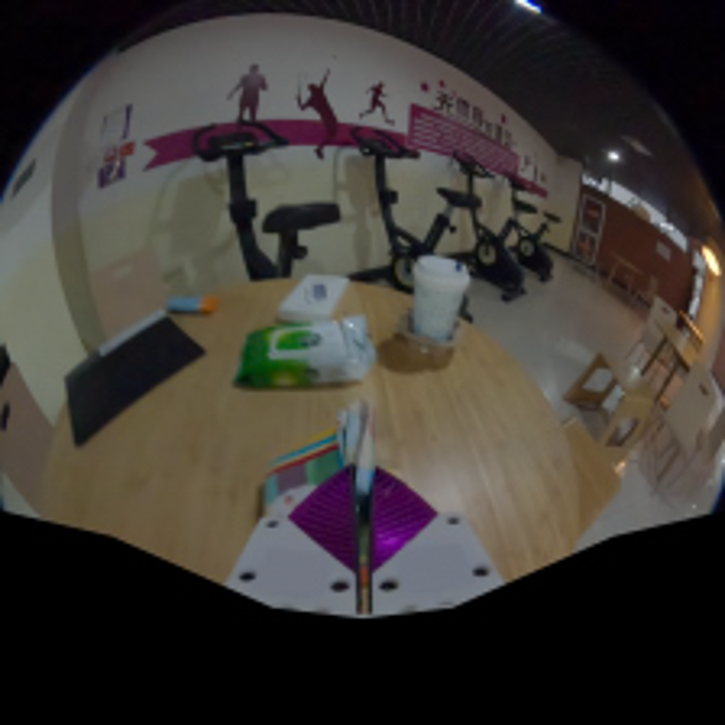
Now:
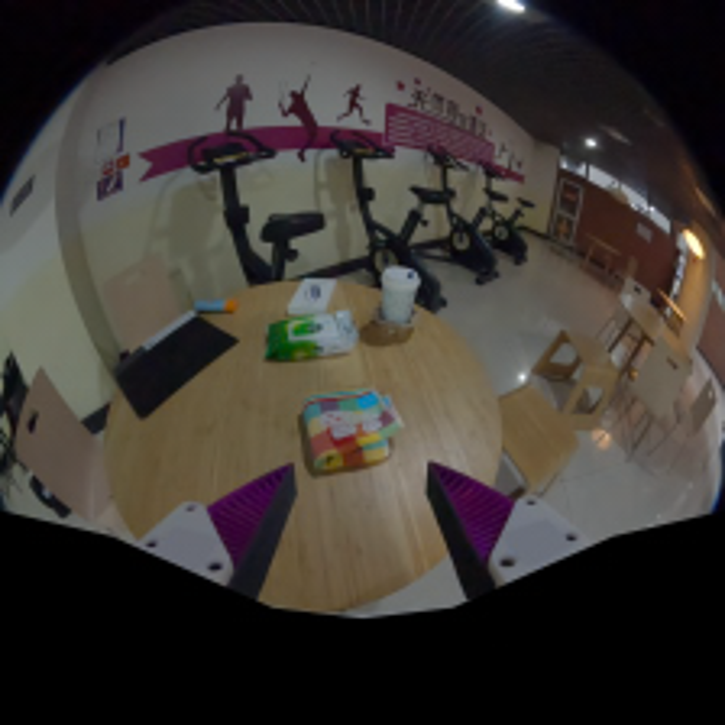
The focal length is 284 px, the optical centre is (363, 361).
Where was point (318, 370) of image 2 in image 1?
[309, 407]
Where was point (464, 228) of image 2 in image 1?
[490, 240]
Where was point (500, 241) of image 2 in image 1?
[525, 257]
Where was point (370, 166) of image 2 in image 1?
[393, 167]
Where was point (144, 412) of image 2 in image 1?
[81, 437]
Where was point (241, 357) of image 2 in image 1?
[203, 376]
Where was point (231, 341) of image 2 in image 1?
[197, 352]
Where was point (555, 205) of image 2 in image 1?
[577, 222]
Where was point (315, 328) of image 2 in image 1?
[311, 341]
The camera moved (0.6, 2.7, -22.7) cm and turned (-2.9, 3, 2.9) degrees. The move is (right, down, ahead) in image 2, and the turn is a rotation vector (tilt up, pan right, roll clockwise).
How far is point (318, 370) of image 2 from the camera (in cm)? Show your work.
In image 1: (309, 407)
Lens distortion: small
Without the rotation = (309, 407) rotated by (2.9, -3, -2.9) degrees = (296, 396)
Disparity in y = 396 - 370 = 26 px
Pixels from centre = 396 - 361 = 35 px
Depth = (focal length * move down - pixels from centre * move ahead) / disparity = (284 * 2.7 - 35 * (-22.7)) / 26 = (766.8 - (-794.5)) / 26 = 1561.3 / 26 = 60.0 cm
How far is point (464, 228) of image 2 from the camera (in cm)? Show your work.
In image 1: (490, 240)
Lens distortion: too large to triangulate
Estimated depth ~ 289.5 cm
